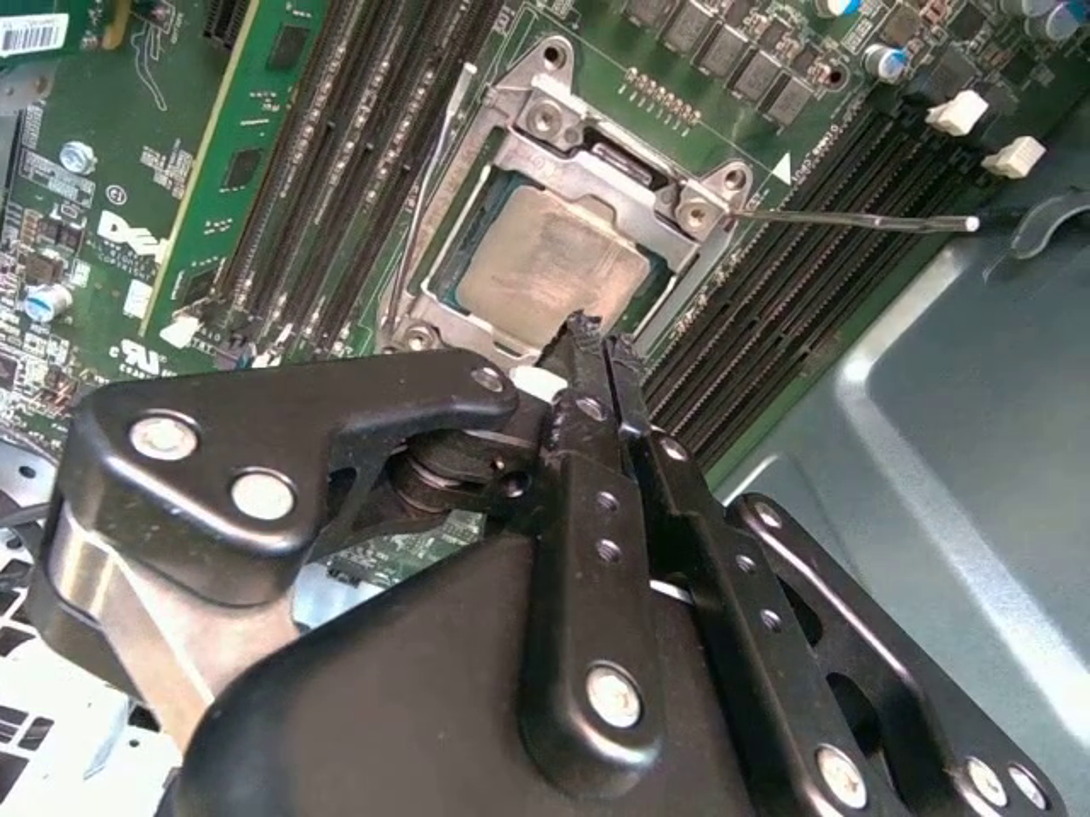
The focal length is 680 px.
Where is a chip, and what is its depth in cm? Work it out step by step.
Pixel: (244, 162)
Edge pixels: (235, 188), (250, 148)
Size in the image = √((250 - 235)² + (188 - 148)²) = 43 px
Physical size ≈ 1.0 cm
Distance from the camera = focal length × physical size / size in the image = 680 × 1.0 / 43 = 15.8 cm
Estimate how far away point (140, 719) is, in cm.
19.2
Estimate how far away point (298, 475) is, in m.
0.07
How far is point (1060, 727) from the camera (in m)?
0.12
